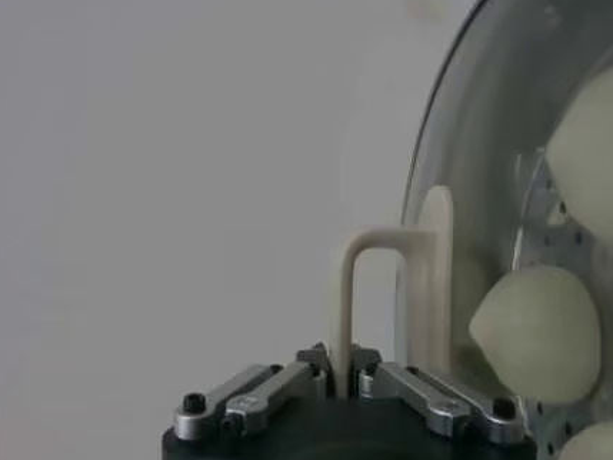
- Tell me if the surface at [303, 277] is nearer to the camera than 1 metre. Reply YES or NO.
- YES
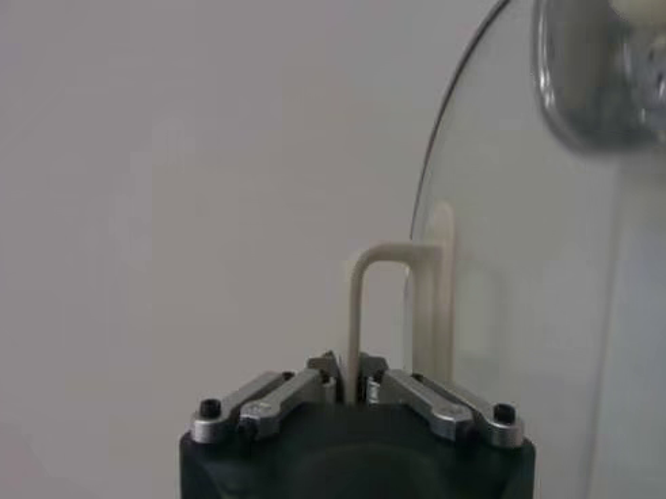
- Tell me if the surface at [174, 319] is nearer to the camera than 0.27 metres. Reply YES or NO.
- NO
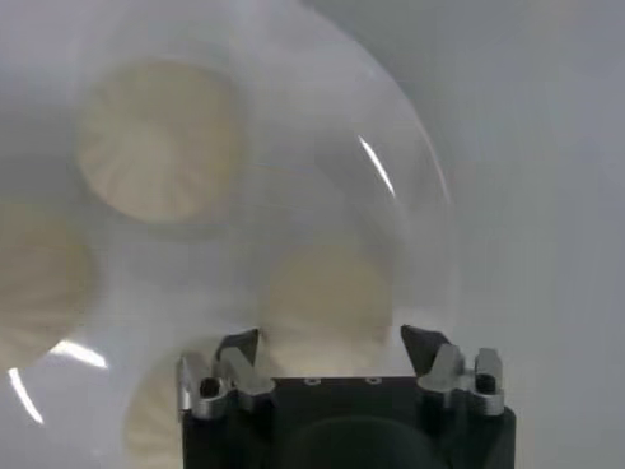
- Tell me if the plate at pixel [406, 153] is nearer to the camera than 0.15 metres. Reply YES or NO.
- NO
